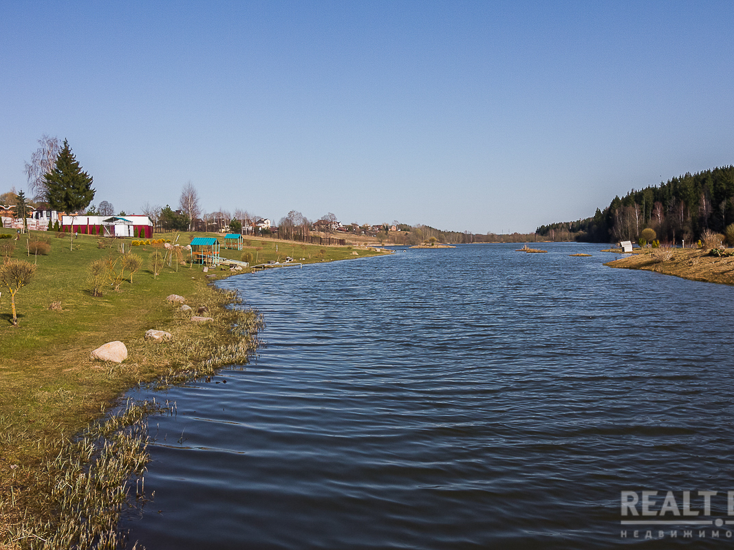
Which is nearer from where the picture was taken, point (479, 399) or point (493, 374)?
point (479, 399)

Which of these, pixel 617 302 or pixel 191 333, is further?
pixel 617 302

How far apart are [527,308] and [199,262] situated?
144 ft

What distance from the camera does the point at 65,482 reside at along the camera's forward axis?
731 centimetres

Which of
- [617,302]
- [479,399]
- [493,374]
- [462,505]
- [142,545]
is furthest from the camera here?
[617,302]

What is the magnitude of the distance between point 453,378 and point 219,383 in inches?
258

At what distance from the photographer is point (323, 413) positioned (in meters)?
11.6

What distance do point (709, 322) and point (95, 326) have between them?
86.1ft

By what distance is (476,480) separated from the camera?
327 inches

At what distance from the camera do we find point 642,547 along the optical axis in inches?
256

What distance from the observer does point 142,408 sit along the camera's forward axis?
11.3 meters

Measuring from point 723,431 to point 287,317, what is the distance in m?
19.7

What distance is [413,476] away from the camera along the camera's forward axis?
844cm

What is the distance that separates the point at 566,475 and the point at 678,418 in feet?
14.1

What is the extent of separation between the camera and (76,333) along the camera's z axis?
18579mm

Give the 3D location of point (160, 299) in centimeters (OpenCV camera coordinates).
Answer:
(-1203, 143, 2957)

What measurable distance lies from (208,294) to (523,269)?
151ft

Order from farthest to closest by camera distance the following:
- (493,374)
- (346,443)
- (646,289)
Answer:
(646,289) → (493,374) → (346,443)

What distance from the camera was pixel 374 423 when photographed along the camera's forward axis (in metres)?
11.0

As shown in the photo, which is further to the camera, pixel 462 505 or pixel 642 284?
pixel 642 284

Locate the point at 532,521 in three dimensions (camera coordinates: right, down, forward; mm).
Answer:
(2295, 3433, 7105)

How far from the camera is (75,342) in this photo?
17211 mm

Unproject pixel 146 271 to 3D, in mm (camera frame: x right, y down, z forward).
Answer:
(-19343, -316, 44398)
